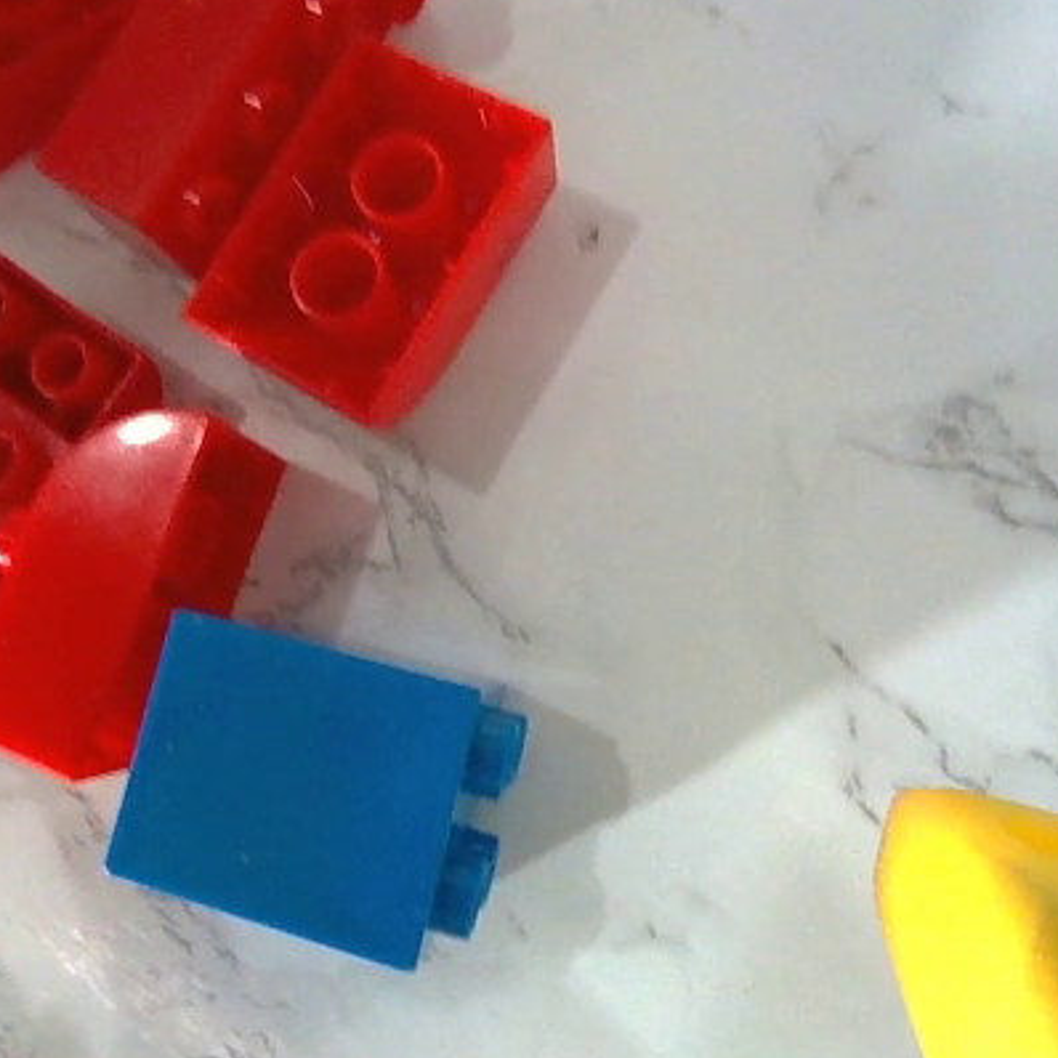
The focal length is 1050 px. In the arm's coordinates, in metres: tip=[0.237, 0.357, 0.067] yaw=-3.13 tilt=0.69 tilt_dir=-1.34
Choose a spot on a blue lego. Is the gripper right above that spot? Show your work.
Blue lego: at (299, 780)
Where the gripper would land: (459, 812)
Gap right in the image ~ -0.018 m
Gap up in the image ~ 0.003 m
Image right, in the arm's axes = (cos(yaw), sin(yaw)) = (cos(-3.13), sin(-3.13)) = (-1.000, -0.012)
Image up, in the arm's axes = (-sin(yaw), cos(yaw)) = (0.012, -1.000)
Move = gap right * image right + gap up * image up = -0.018 * (-1.000, -0.012) + 0.003 * (0.012, -1.000) = (0.018, -0.003) m
Goal = tip + move = (0.237, 0.357) + (0.018, -0.003) = (0.255, 0.354) m
Length of the move = sqrt(0.018**2 + (-0.003)**2) = 0.018 m
Lined up (within 0.02 m)? 0.018 < 0.02, so yes
